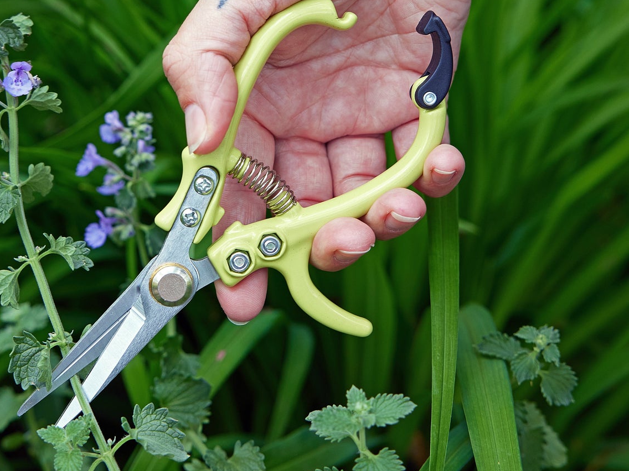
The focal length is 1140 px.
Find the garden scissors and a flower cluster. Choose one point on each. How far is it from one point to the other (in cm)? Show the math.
Garden scissors: at (255, 236), depth ≈ 34.8 cm
Flower cluster: at (119, 176), depth ≈ 36.4 cm
Difference across the image ≈ 4.7 cm
Depth difference = 36.4 - 34.8 = 1.6 cm
Total distance = sqrt(difference across the image^2 + depth difference^2) = sqrt(4.7^2 + 1.6^2) = 5.0 cm
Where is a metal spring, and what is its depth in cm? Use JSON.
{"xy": [263, 184], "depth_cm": 35.0}
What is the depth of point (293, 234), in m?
0.351
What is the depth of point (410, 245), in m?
0.429
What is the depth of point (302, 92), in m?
0.400
